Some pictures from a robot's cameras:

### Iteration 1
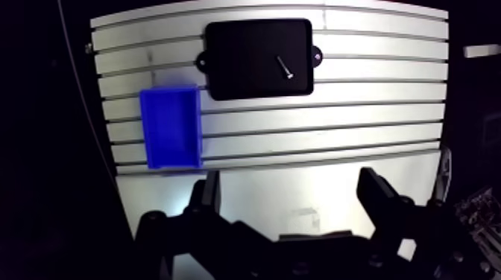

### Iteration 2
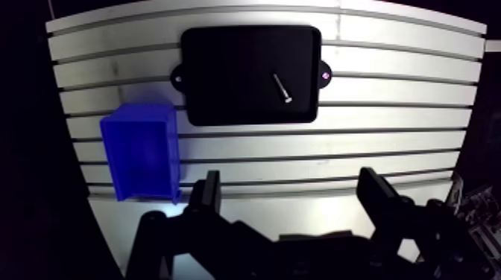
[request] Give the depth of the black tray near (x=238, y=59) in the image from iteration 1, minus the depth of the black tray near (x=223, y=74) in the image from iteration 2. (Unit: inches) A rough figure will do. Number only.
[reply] 4
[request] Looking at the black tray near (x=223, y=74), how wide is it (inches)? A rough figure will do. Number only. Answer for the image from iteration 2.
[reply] 6
